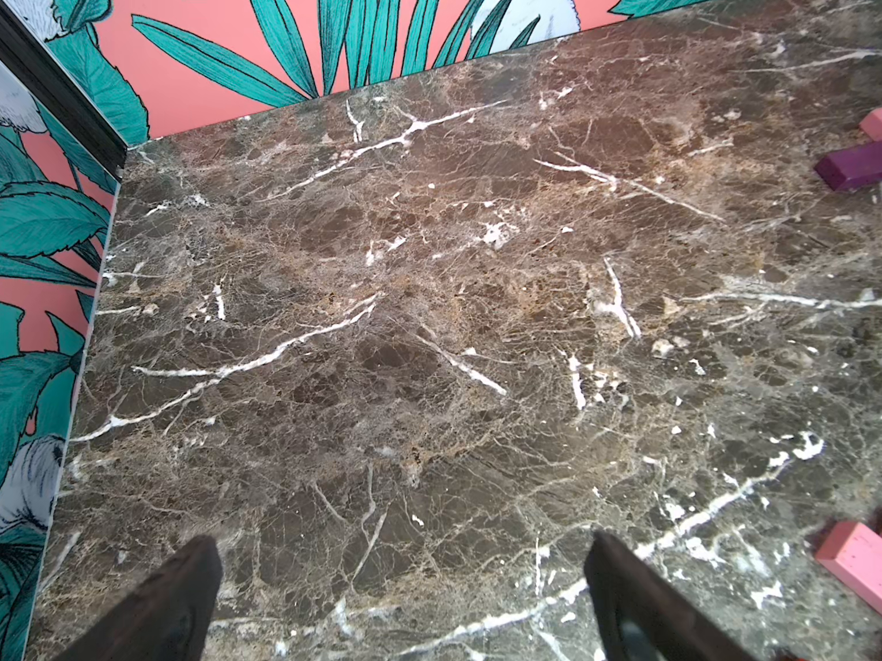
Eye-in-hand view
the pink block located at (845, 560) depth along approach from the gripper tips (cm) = 7.9
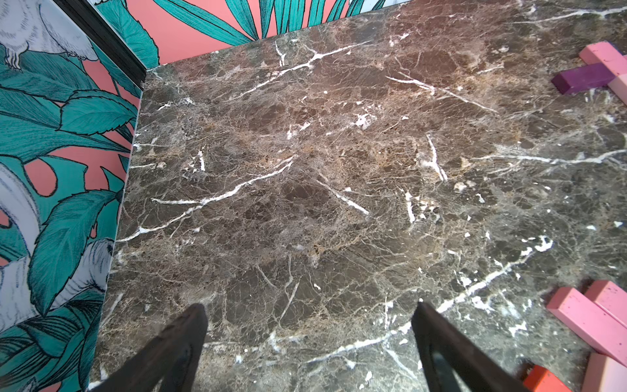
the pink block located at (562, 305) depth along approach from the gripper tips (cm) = 8.2
